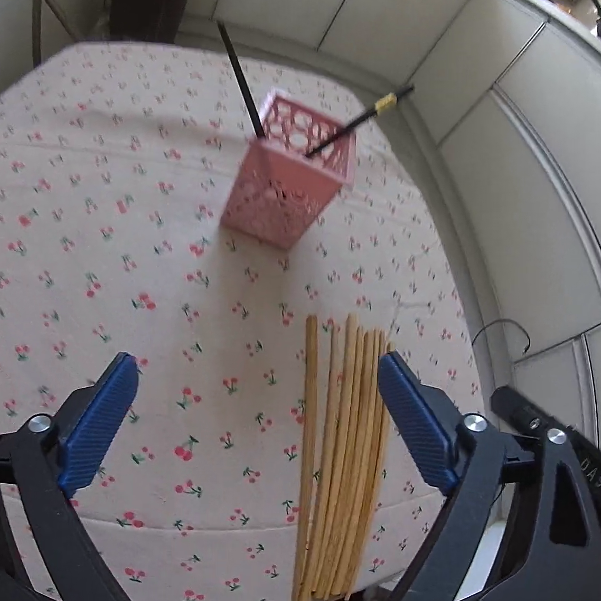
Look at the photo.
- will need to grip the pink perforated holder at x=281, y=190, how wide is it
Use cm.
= 6.8
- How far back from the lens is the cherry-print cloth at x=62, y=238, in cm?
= 22.4
